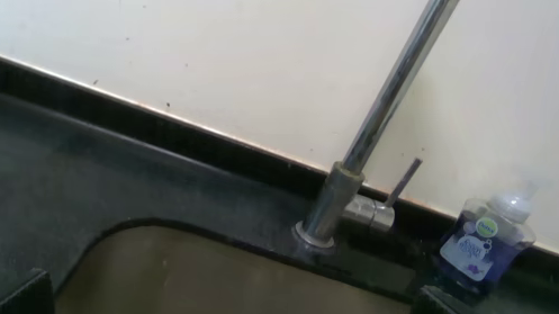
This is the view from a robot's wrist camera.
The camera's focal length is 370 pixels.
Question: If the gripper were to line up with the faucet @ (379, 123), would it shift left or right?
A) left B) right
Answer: B

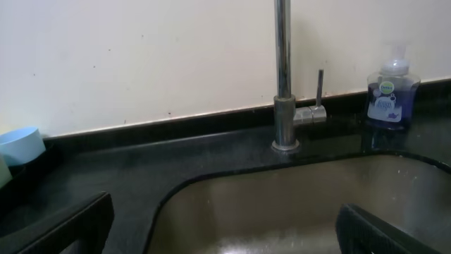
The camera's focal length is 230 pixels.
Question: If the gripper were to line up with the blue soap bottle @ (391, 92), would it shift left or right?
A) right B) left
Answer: A

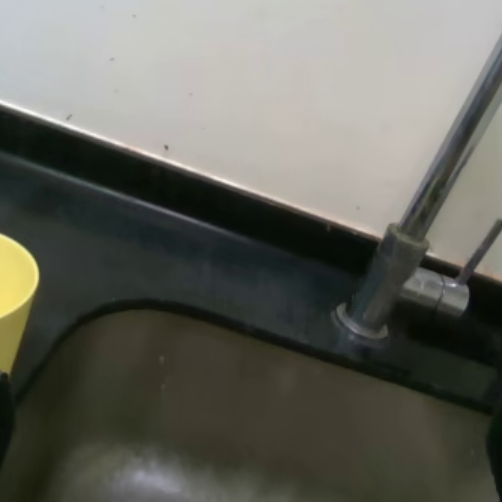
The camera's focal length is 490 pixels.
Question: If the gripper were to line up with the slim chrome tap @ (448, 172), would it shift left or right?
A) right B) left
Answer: A

